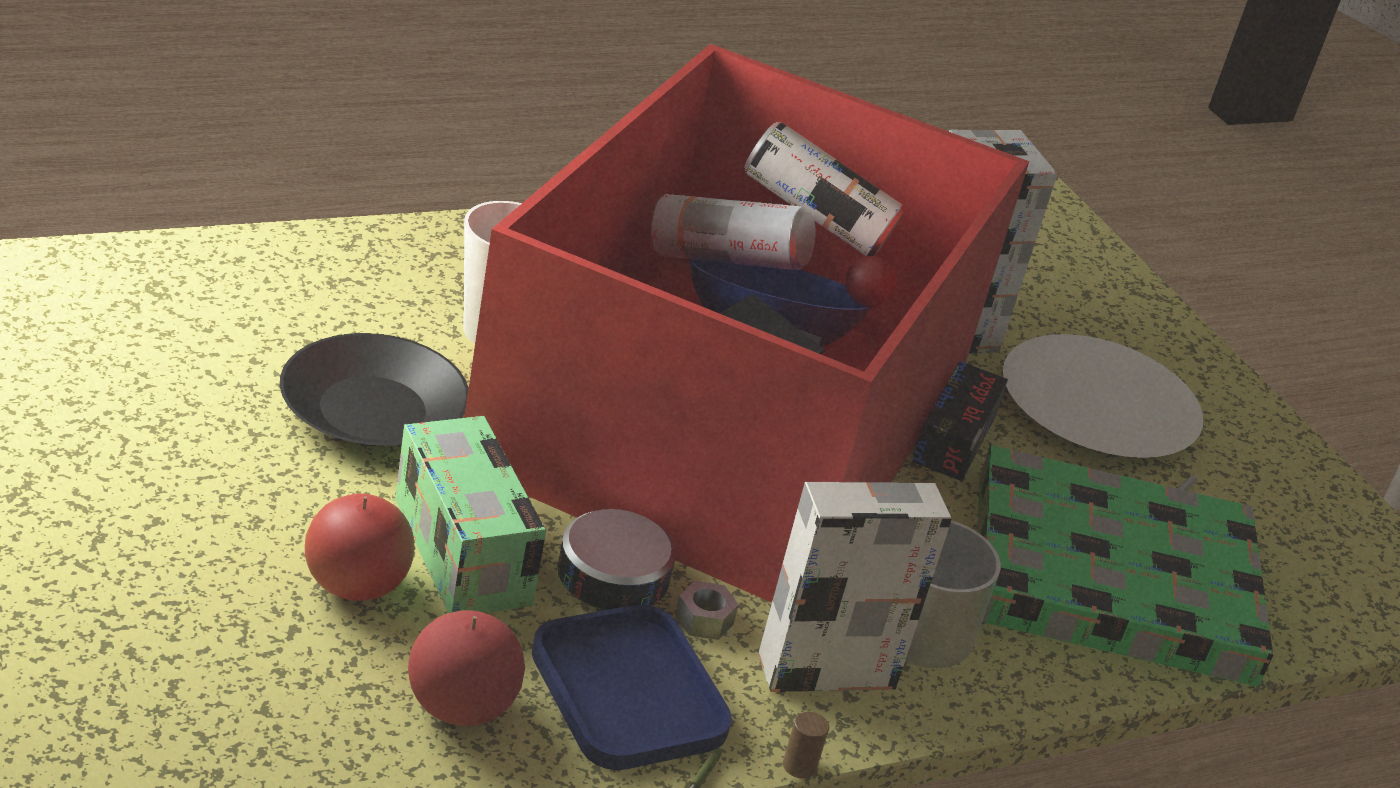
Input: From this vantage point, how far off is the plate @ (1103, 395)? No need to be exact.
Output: About 185 cm.
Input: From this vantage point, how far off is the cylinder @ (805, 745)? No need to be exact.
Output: About 138 cm.
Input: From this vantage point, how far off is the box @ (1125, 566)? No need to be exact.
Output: About 160 cm.
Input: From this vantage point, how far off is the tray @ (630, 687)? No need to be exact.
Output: About 143 cm.
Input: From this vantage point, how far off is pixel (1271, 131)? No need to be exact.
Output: About 402 cm.
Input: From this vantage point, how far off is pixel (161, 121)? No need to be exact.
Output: About 328 cm.
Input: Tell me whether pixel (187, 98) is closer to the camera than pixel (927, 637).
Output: Nope.
